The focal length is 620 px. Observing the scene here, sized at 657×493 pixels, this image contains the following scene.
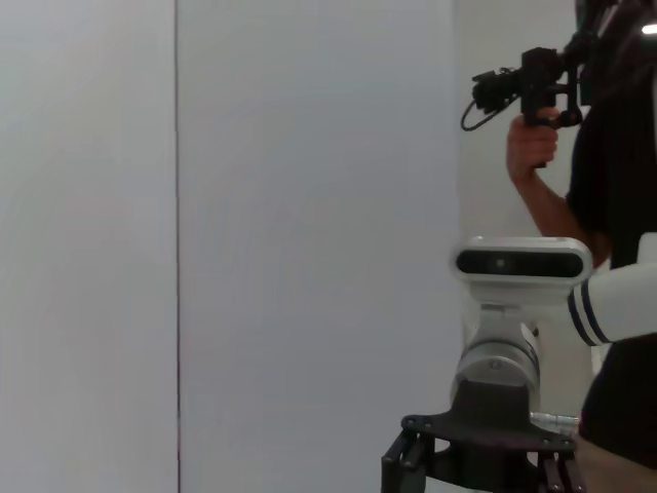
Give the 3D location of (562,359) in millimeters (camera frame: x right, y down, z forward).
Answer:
(631, 291, 1657)

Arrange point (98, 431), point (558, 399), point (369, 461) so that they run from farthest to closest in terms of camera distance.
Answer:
point (558, 399) > point (369, 461) > point (98, 431)

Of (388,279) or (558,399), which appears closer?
(388,279)

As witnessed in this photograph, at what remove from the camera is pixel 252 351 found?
842 mm

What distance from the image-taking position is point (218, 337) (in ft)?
2.783

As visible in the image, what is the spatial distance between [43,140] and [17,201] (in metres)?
0.073

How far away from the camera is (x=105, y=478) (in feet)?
2.195

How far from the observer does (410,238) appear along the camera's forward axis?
32.90 inches

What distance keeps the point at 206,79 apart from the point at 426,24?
313 millimetres

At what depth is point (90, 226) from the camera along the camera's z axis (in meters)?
0.664

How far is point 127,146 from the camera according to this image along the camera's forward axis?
2.455 feet

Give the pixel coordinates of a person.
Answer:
[606, 154]

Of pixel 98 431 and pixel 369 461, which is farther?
pixel 369 461

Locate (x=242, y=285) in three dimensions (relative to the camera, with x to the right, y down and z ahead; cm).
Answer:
(-10.8, 4.9, 85.2)

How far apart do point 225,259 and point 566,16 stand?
1.345 meters

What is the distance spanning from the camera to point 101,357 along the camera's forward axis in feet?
2.206

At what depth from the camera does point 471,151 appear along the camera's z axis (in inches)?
68.47

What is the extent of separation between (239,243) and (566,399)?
116.1 centimetres
